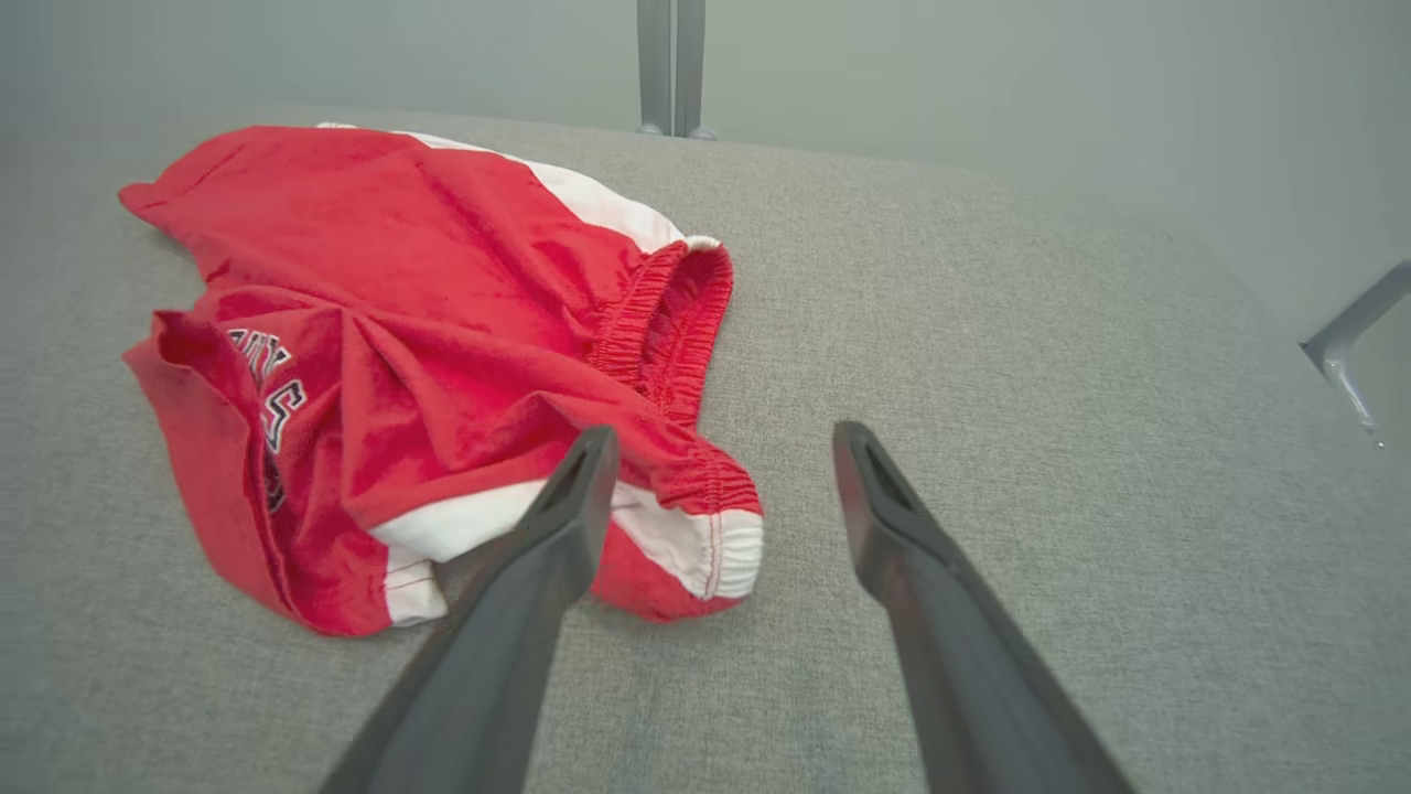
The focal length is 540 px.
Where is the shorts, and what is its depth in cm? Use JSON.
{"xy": [440, 286], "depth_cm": 24.9}
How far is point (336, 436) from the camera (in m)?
0.179
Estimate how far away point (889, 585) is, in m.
0.079
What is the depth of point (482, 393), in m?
0.182
